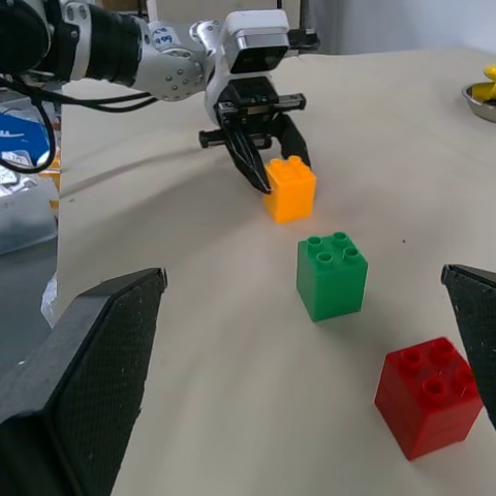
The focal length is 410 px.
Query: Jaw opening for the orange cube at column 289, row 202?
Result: About 3.4 cm.
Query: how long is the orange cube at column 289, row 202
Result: About 5.1 cm.
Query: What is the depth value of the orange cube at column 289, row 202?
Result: About 31.8 cm.
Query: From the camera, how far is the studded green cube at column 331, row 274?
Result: About 22.5 cm.
